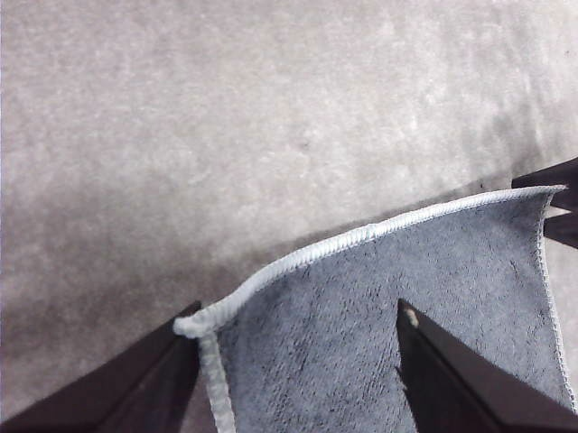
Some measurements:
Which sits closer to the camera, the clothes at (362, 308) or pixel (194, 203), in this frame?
pixel (194, 203)
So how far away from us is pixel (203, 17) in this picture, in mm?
roughly 153 millimeters
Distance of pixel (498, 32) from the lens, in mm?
roughly 276 millimeters
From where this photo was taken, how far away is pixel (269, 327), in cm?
roughly 14.9 centimeters
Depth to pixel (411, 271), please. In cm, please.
roughly 19.6 centimeters
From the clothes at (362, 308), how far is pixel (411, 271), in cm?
roughly 3.6 centimeters
